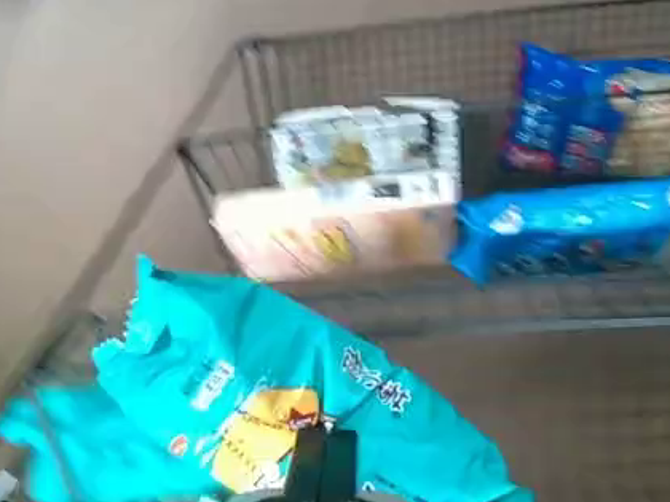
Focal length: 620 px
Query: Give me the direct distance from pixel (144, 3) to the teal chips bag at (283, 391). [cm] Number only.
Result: 50
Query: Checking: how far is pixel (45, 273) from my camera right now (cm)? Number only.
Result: 68
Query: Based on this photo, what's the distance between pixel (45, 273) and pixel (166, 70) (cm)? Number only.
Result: 27
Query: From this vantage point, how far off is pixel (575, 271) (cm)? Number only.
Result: 40
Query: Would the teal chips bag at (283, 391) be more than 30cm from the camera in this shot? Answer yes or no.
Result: no
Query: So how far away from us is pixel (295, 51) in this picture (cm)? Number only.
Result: 55
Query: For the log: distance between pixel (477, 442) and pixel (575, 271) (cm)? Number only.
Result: 28
